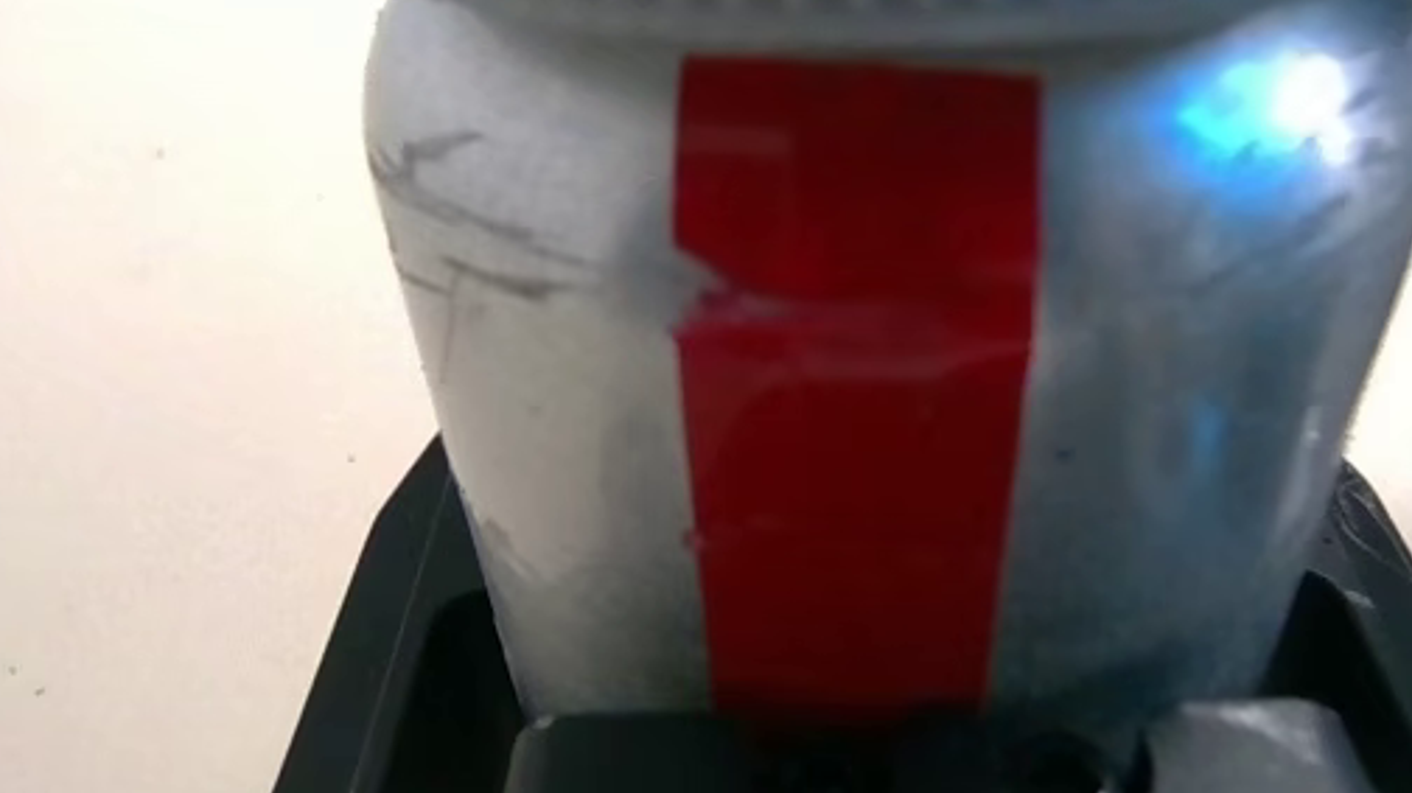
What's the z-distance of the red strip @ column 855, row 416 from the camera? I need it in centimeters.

5.6

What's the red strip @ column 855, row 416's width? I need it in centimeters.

1.7

